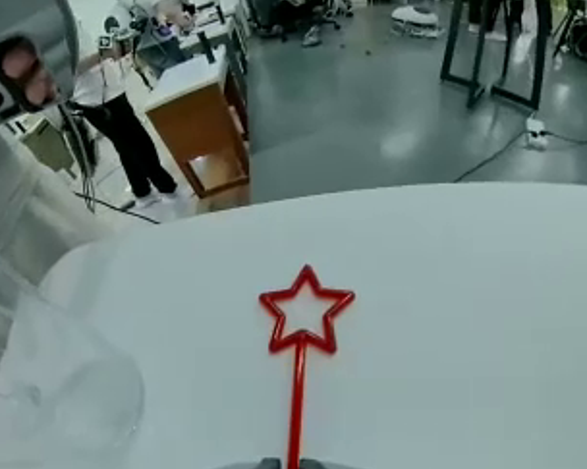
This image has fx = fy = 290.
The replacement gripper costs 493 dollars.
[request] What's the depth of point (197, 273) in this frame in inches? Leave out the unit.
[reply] 6.6
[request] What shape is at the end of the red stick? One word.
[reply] Star
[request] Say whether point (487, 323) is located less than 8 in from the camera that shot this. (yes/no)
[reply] Yes
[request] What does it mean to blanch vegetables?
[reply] Boil briefly, then chill quickly
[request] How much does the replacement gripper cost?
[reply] The replacement gripper costs 493 dollars.
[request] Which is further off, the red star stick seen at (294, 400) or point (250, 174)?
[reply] point (250, 174)
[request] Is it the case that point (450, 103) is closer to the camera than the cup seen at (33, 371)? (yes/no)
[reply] No
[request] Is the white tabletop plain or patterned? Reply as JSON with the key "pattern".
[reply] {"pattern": "plain"}
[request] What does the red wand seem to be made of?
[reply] Shiny plastic
